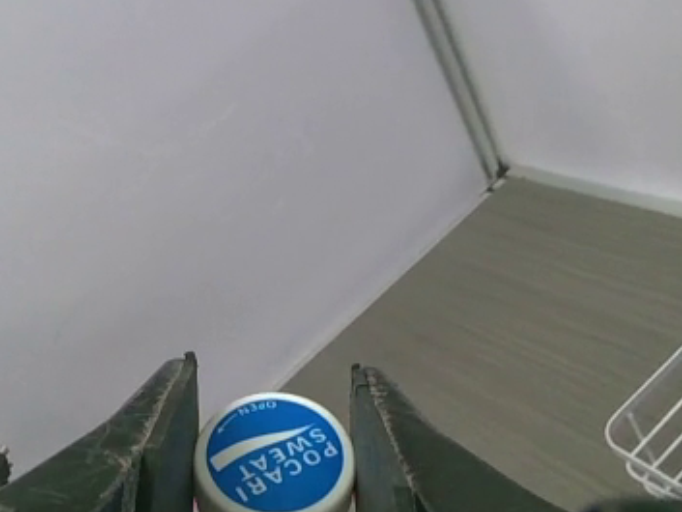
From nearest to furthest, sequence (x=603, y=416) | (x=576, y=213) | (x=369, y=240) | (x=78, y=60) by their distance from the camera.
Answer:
(x=603, y=416) < (x=78, y=60) < (x=576, y=213) < (x=369, y=240)

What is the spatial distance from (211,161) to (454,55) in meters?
0.364

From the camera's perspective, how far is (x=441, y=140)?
3.501 ft

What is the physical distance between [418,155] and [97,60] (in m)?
0.454

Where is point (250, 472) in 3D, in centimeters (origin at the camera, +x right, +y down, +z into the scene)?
(-1.6, 3.8, 13.1)

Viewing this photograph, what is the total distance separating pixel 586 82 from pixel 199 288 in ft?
1.678

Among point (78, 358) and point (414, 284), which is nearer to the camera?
point (78, 358)

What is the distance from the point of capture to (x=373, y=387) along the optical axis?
127 millimetres

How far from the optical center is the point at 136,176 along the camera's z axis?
842 millimetres

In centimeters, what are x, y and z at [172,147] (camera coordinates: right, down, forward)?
(-19.2, -12.3, 85.6)

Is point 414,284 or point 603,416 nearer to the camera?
point 603,416

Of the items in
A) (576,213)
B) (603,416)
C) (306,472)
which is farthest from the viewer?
(576,213)

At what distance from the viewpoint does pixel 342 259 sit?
1029mm

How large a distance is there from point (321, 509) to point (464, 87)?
969mm

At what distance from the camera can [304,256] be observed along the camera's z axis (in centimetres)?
99.4

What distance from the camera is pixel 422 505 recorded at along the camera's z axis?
3.14 inches

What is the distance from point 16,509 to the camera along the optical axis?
0.071 meters

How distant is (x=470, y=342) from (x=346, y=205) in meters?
0.265

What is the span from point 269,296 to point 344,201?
16.0 centimetres

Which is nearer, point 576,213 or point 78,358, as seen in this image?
point 78,358

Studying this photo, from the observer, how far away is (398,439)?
102mm

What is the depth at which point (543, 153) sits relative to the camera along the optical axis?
1.032 meters

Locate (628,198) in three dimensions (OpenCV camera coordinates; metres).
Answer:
(0.341, -0.068, 0.924)
